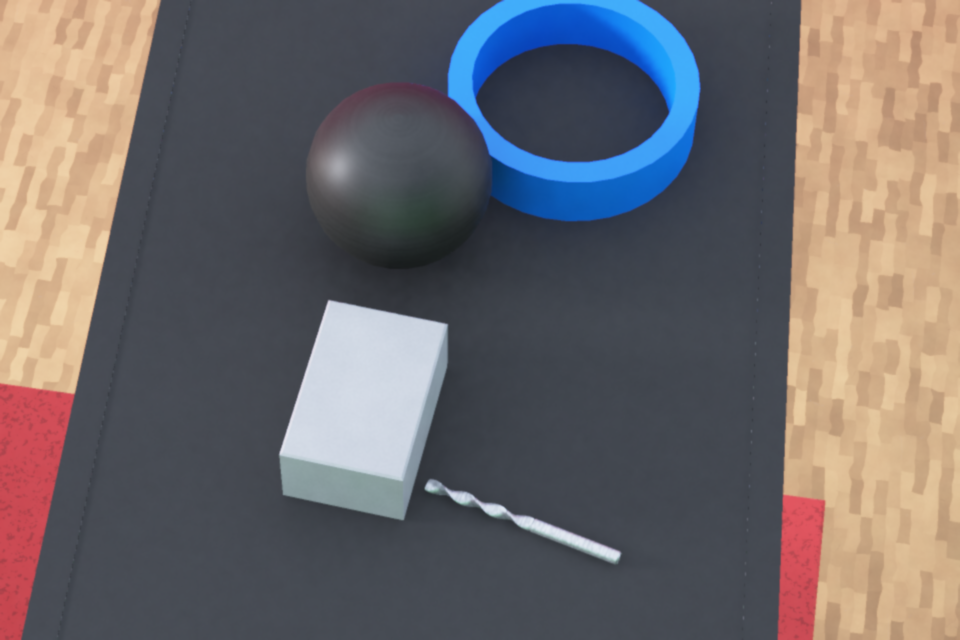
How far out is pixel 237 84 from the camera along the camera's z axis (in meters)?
0.981

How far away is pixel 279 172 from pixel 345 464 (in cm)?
14.8

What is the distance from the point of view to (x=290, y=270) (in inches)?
36.75

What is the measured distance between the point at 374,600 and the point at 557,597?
61 mm

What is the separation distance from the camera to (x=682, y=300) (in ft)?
3.048

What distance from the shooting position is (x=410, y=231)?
0.891 m

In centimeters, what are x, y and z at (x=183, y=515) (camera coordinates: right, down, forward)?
(-10.1, 6.7, 87.6)

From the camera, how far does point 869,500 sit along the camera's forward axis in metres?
2.606

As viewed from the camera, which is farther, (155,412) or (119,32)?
(119,32)

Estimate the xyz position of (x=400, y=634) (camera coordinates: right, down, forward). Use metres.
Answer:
(-0.026, 0.105, 0.853)

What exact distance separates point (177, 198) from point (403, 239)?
0.342 ft

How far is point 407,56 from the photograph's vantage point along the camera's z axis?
990 mm

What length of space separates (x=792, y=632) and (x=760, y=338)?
62.0cm

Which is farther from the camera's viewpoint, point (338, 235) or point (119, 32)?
point (119, 32)

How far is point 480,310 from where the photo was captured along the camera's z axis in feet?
3.035

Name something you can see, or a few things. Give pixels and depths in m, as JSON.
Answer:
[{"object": "ball", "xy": [399, 175], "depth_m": 0.883}]

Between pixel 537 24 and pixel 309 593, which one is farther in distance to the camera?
pixel 537 24

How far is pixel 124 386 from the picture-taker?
0.905 meters
